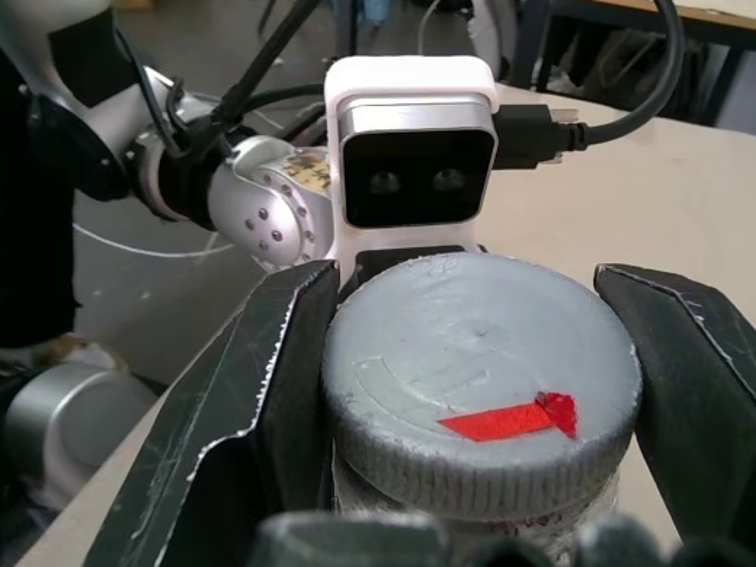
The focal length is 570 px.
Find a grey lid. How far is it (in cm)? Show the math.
Location: (460, 333)
Edges: (324, 368), (638, 405)
Size in the image = sqrt((638 - 324)^2 + (405 - 368)^2) = 316 px
Actual size ≈ 4.3 cm
Distance = focal length * actual size / size in the image = 570 * 4.3 / 316 = 7.8 cm
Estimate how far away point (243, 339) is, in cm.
7.1
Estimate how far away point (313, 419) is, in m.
0.077
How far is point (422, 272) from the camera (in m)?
0.098
